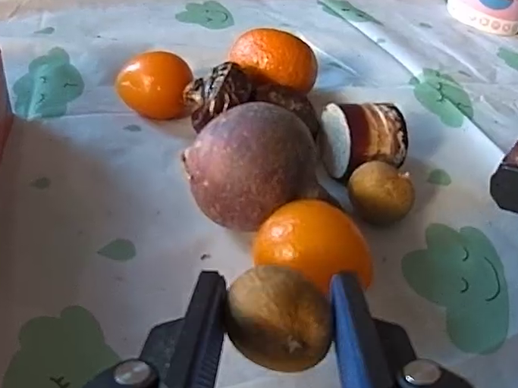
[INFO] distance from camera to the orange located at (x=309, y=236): 138 millimeters
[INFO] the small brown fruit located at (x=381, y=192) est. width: 26 millimeters
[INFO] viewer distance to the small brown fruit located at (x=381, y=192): 179 millimeters
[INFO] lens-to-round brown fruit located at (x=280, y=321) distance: 103 millimeters
